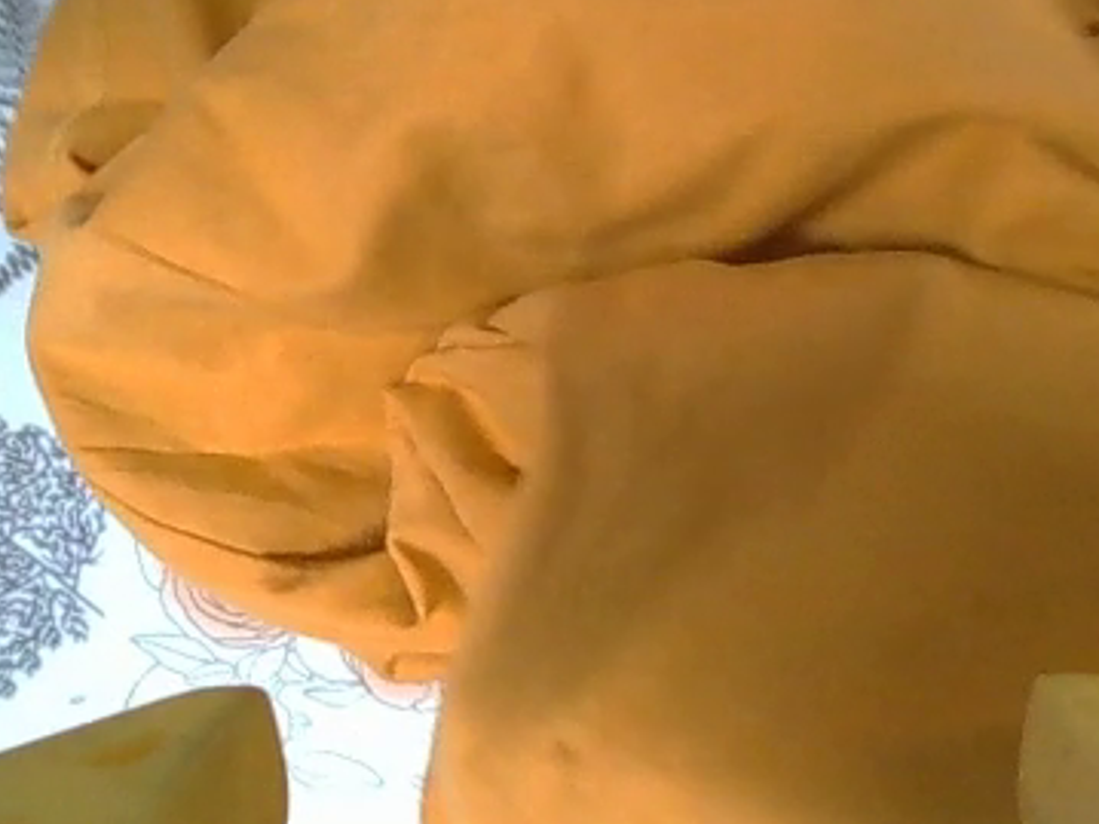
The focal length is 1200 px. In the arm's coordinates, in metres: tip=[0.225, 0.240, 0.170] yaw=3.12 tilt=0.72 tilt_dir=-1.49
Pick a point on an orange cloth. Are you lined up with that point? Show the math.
Orange cloth: at (791, 160)
Where the gripper would land, going straight down: (703, 682)
Gap right in the picture ≈ 0.017 m
Gap up in the picture ≈ 0.077 m
Picture right, in the arm's axes = (cos(yaw), sin(yaw)) = (cos(3.12), sin(3.12)) = (-1.000, 0.022)
Picture up, in the arm's axes = (-sin(yaw), cos(yaw)) = (-0.022, -1.000)
Move = gap right · picture right + gap up · picture up = 0.017 · (-1.000, 0.022) + 0.077 · (-0.022, -1.000) = (-0.019, -0.077) m
New position = tip + move = (0.225, 0.240) + (-0.019, -0.077) = (0.206, 0.163) m
Distance to move = √((-0.019)² + (-0.077)²) = 0.079 m
Lined up (within 0.02 m)? 0.079 ≥ 0.02, so no
